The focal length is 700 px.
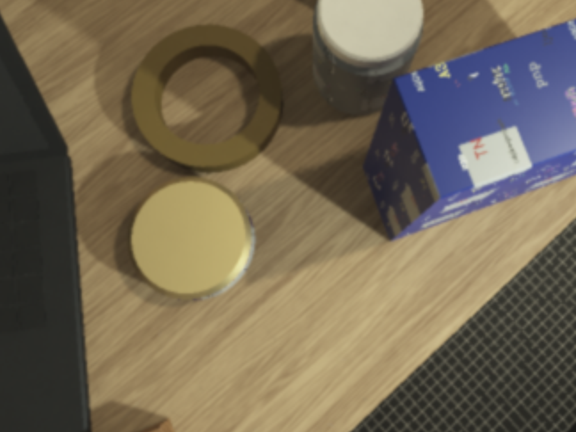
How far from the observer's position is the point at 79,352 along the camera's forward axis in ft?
1.66

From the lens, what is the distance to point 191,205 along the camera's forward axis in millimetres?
492

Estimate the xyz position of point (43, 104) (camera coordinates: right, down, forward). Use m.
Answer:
(-0.164, -0.077, 0.487)

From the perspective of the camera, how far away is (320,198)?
1.721 ft

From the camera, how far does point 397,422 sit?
1172mm

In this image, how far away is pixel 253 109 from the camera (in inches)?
21.08

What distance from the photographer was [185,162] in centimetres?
50.7

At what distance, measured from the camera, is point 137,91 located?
0.52 meters

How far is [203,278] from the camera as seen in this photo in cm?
48.5

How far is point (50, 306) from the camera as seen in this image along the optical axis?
20.08 inches
